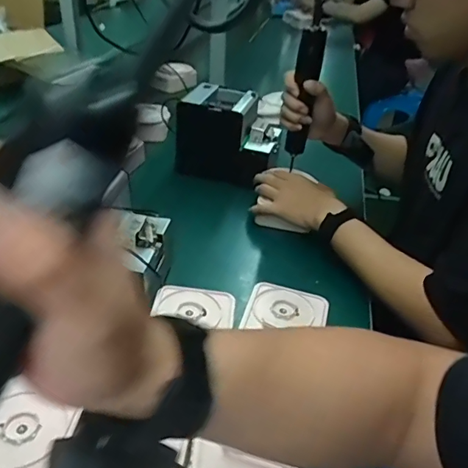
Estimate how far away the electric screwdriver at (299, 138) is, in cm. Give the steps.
Edges: (316, 28), (290, 171)
Real size across the view ≈ 23.0 cm
Apparent size = √((316 - 290)² + (171 - 28)²) = 145 px
Focal length ≈ 470 px
Distance from the camera = focal length × real size / apparent size = 470 × 23.0 / 145 = 74.6 cm
